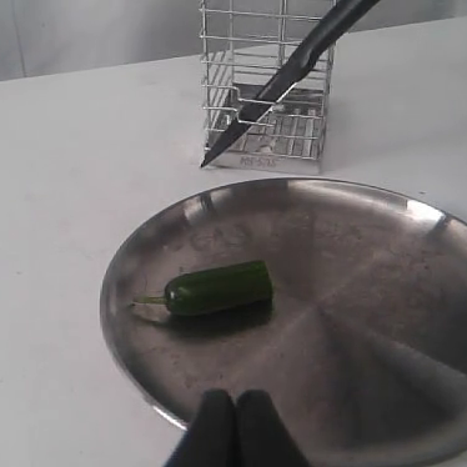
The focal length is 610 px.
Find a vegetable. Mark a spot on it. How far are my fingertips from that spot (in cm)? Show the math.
Where the fingertips would meet: pixel (235, 435), depth ~ 12.0 cm
Vegetable: pixel (219, 287), depth ~ 35.6 cm
Forward = object depth - fingertip depth = 35.6 - 12.0 = 23.6 cm
Right of the fingertips ~ -0.6 cm
Down from the fingertips ~ -2.3 cm
Total distance = sqrt(forward**2 + right**2 + down**2) = sqrt(23.6**2 + (-0.6)**2 + (-2.3)**2) = 23.7 cm
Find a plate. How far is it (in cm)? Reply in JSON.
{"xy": [391, 325], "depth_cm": 36.1}
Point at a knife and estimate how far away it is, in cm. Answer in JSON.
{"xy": [285, 78], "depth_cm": 47.2}
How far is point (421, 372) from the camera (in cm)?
33.1
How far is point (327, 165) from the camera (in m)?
0.537
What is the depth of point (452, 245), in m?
0.420
